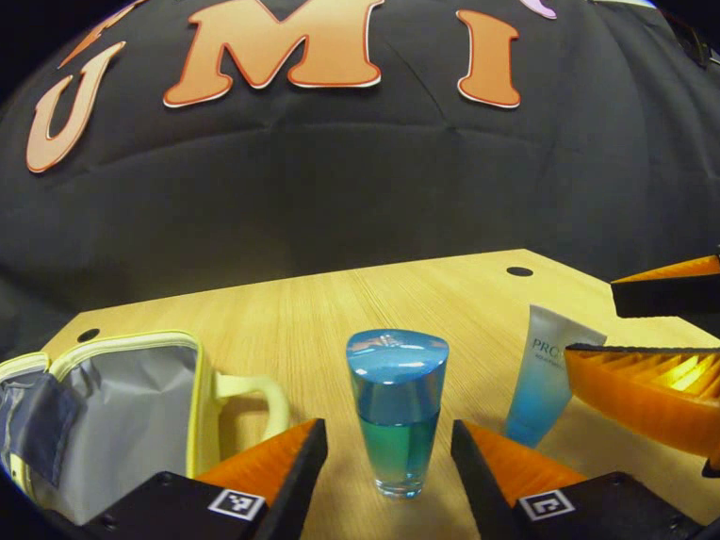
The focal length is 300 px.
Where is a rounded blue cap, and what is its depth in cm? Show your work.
Pixel: (398, 411)
Endpoints: (351, 376), (443, 376)
Span in pixels = 443 - 351 = 92 px
Physical span ~ 3.3 cm
Depth = focal length * physical span / span in pixels = 300 * 3.3 / 92 = 10.8 cm
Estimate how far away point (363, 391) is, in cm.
10.4
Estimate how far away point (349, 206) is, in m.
0.51
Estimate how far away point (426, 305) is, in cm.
41.8
